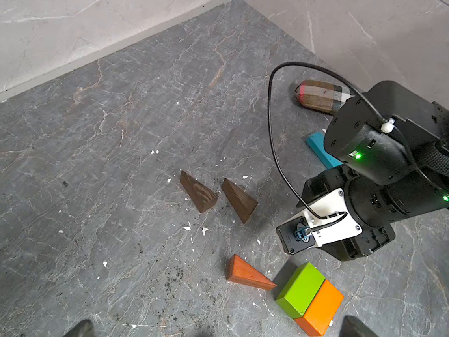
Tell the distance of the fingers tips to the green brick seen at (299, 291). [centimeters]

26.5 cm

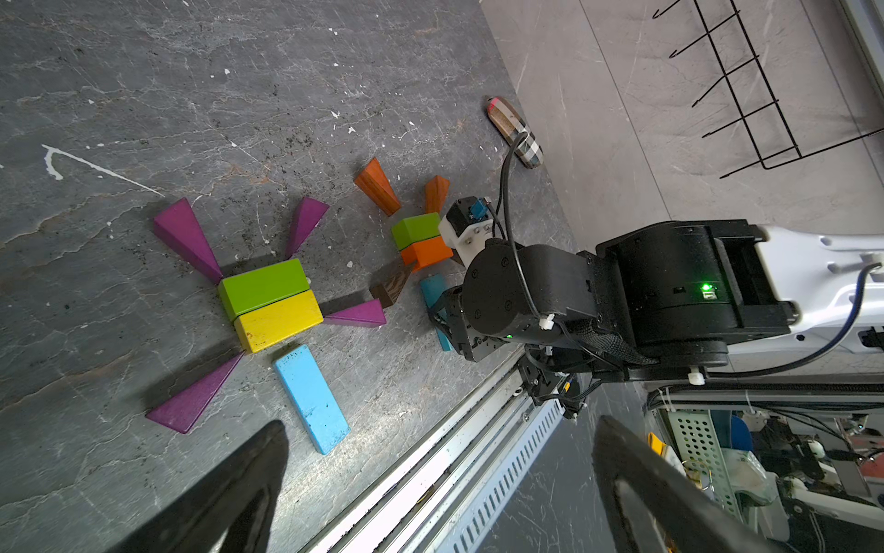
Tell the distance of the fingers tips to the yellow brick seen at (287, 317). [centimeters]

20.7 cm

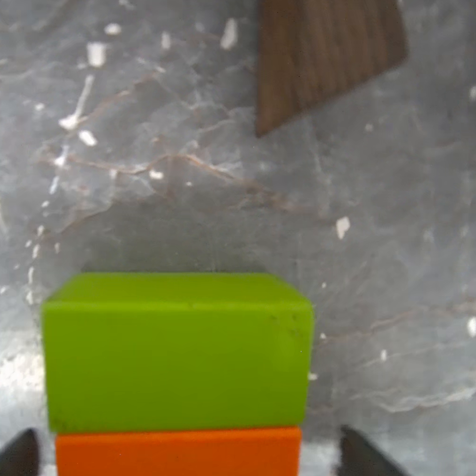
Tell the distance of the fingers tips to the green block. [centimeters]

4.1 cm

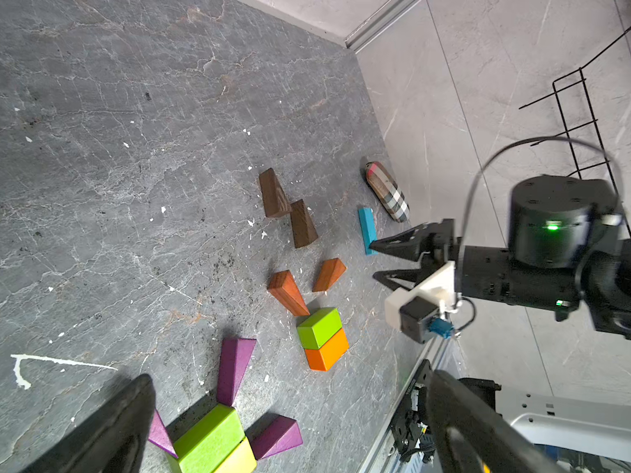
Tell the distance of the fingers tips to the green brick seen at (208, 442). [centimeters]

20.3 cm

